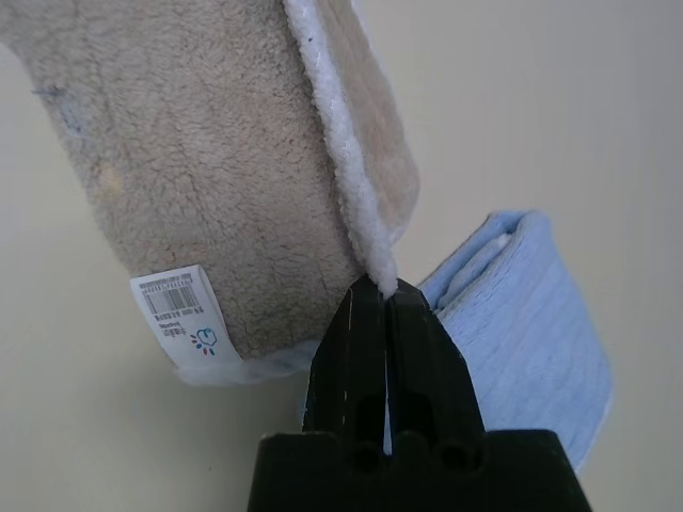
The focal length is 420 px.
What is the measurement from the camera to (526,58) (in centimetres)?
28.3

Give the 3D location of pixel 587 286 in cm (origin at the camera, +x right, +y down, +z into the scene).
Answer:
(19.7, 2.2, 32.6)

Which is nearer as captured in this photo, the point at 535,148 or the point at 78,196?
the point at 78,196

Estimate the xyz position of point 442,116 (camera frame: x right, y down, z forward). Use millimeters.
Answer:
(61, -80, 239)

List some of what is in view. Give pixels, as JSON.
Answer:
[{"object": "folded light blue towel", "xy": [522, 321]}]

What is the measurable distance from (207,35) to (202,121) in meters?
0.029

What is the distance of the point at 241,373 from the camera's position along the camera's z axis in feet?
0.521

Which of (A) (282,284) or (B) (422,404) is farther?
(A) (282,284)

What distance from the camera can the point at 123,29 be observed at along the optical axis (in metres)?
0.133

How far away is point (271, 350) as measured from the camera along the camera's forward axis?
0.522 ft

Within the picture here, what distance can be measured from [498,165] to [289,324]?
7.17 inches

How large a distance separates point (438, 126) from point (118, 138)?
16.7 cm

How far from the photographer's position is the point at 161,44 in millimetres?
137

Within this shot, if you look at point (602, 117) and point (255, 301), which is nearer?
point (255, 301)

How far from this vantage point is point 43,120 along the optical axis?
0.137 m

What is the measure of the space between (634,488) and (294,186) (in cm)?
42.6

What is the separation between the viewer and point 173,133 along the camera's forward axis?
0.456ft

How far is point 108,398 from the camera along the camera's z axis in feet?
0.481
